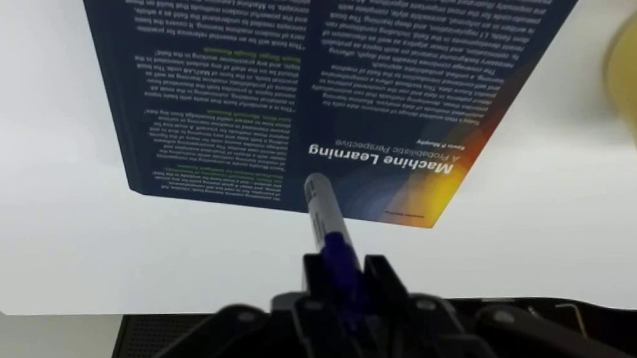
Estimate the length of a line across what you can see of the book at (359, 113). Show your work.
True span ≈ 20.7 cm
Opposite edges: (112, 113), (504, 113)
Span in pixels = 504 − 112 = 392 px
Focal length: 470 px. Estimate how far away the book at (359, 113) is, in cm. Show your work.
Depth = focal length × true span / span in pixels = 470 × 20.7 / 392 = 24.8 cm
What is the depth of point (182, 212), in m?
0.391
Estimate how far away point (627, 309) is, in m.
0.474
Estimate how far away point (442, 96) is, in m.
0.229
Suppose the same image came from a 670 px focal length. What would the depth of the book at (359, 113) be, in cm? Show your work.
Depth = focal length × true span / span in pixels = 670 × 20.7 / 392 = 35.4 cm
